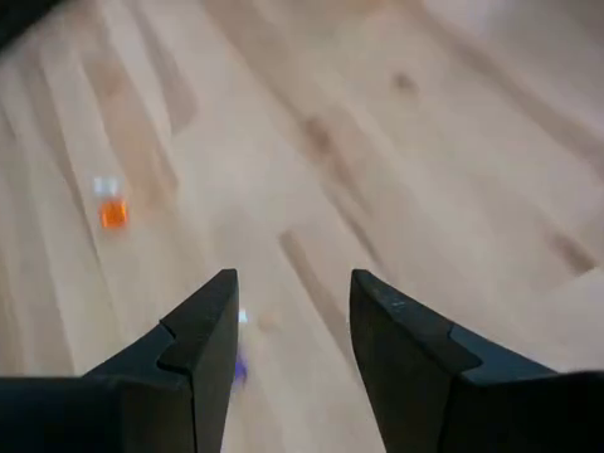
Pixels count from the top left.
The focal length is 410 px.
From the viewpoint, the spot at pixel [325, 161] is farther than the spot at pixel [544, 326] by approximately 6.8cm.
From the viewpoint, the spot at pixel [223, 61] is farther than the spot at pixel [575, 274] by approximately 12.5cm.
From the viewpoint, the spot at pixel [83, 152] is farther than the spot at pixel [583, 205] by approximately 13.2cm.
